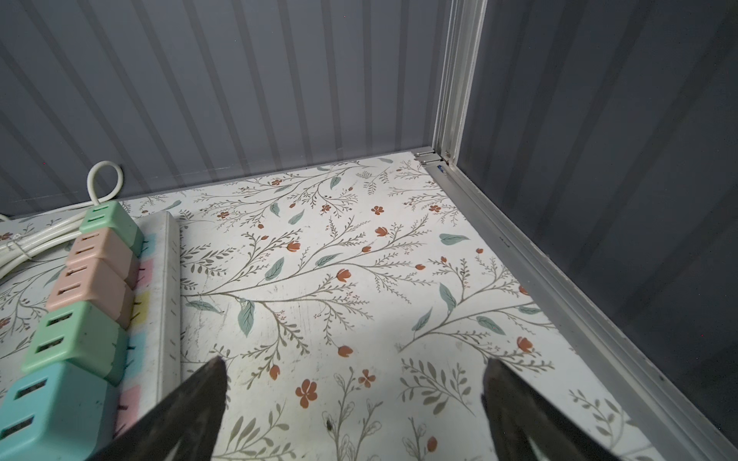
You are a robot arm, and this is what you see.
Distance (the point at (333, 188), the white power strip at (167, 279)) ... 227 millimeters
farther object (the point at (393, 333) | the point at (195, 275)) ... The point at (195, 275)
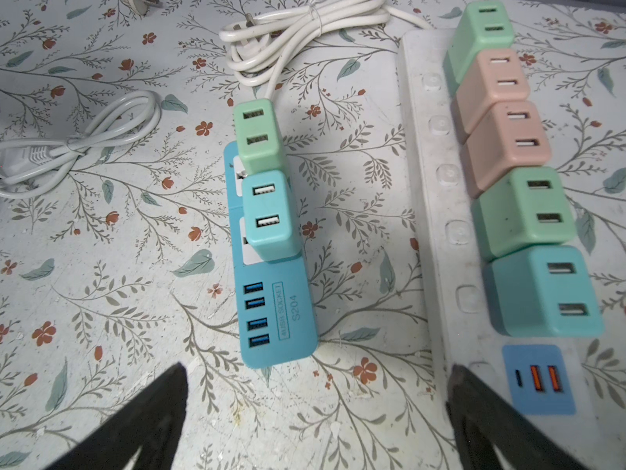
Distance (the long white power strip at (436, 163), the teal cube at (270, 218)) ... 135 millimeters
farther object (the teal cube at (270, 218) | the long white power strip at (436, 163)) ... The long white power strip
